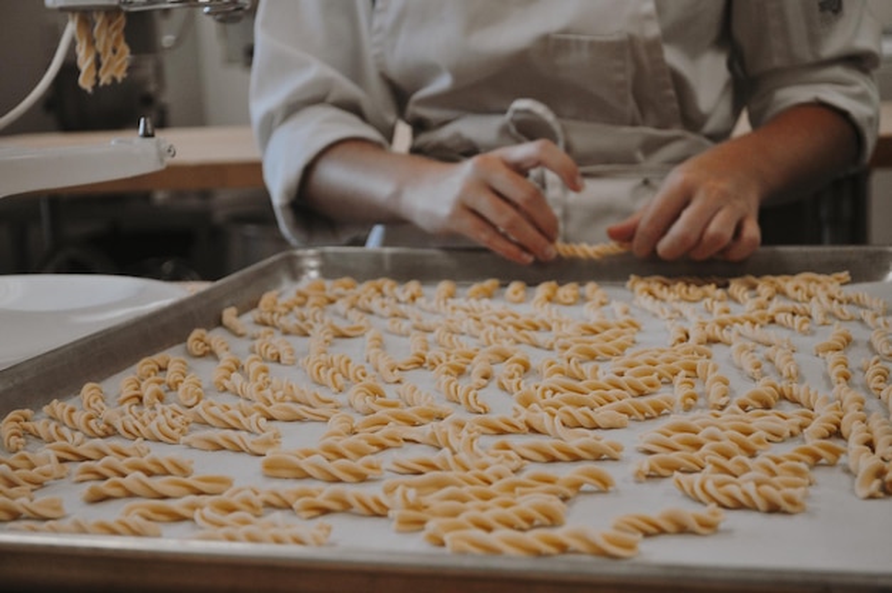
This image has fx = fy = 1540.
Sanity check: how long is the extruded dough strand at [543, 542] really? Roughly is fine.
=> 7 centimeters
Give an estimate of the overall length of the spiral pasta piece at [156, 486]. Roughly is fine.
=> 6 centimeters
